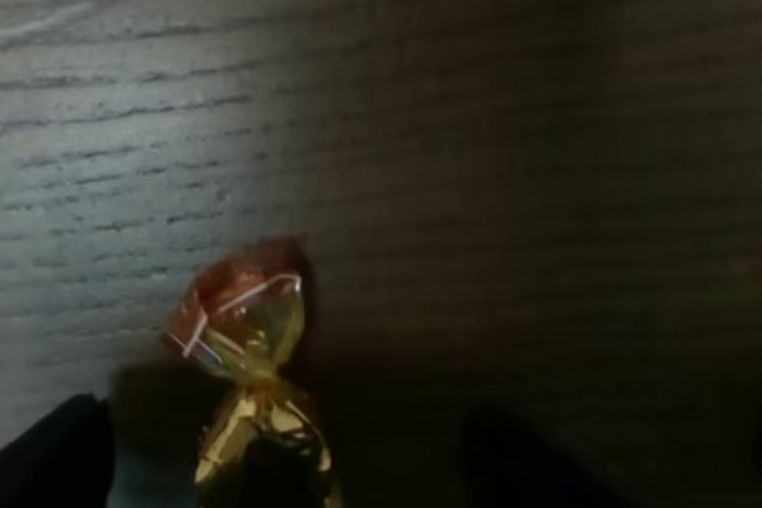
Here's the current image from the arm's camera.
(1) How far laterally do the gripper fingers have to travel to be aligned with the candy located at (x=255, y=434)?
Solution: left 5 mm
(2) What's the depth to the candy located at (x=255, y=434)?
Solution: roughly 87 mm
